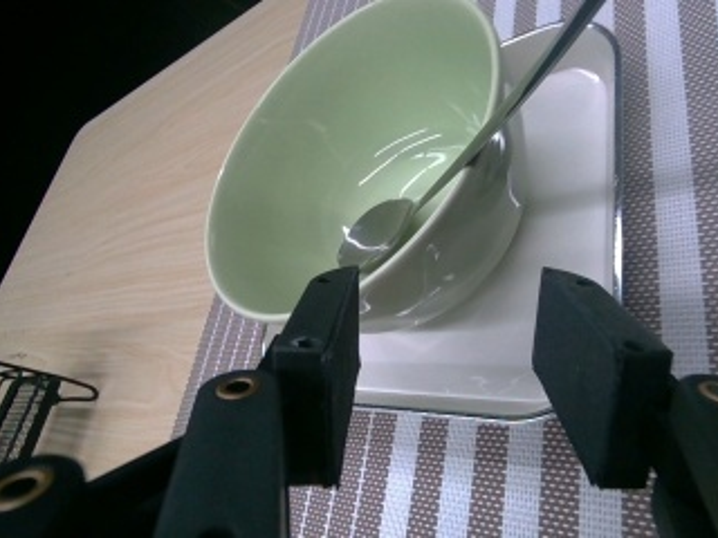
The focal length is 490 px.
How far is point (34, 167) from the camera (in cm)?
99.2
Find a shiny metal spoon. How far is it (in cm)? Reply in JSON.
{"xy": [375, 232], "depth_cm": 20.5}
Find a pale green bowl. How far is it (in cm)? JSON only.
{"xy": [382, 97], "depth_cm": 19.8}
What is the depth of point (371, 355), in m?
0.199
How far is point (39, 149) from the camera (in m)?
1.001
